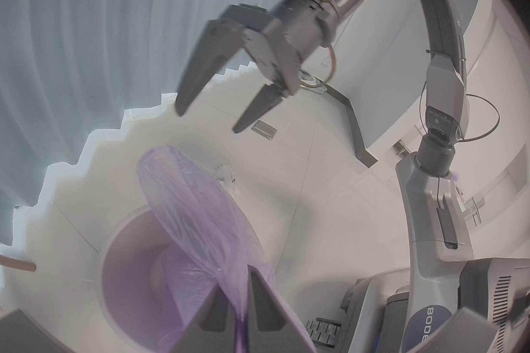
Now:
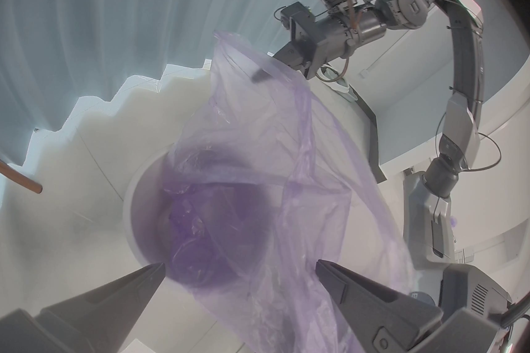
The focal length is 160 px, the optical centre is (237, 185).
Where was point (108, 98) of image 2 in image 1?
[74, 161]
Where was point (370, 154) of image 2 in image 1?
[354, 140]
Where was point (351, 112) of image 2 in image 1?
[323, 104]
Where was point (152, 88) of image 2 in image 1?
[116, 137]
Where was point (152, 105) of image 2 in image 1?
[119, 156]
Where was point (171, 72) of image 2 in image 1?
[131, 118]
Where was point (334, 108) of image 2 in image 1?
[306, 105]
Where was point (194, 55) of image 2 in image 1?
[149, 95]
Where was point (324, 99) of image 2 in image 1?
[294, 99]
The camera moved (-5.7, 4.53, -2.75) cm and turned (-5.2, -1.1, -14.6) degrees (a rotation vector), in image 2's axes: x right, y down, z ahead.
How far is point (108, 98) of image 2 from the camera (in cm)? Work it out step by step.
In image 1: (74, 161)
Lens distortion: too large to triangulate
Depth by eye ≈ 40.4 cm
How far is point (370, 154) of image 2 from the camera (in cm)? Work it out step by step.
In image 1: (354, 140)
Lens distortion: too large to triangulate
Depth by eye ≈ 105.5 cm
